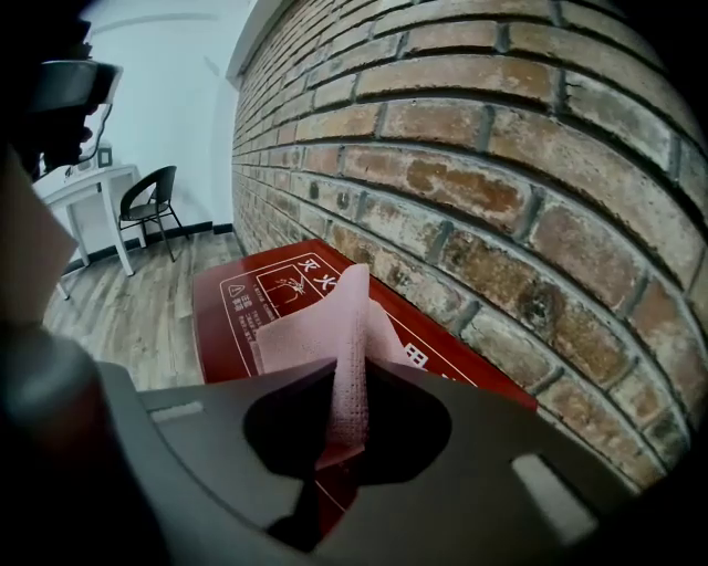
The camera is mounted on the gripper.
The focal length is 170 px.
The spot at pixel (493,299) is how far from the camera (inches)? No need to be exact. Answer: 5 in
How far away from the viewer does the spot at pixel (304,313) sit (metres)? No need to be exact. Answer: 0.13 m
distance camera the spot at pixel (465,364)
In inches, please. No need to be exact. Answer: 5 in
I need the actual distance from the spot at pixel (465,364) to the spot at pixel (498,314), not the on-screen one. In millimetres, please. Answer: 57 mm
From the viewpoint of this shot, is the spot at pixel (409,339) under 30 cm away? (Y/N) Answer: Y
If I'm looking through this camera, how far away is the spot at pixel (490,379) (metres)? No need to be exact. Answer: 0.11 m
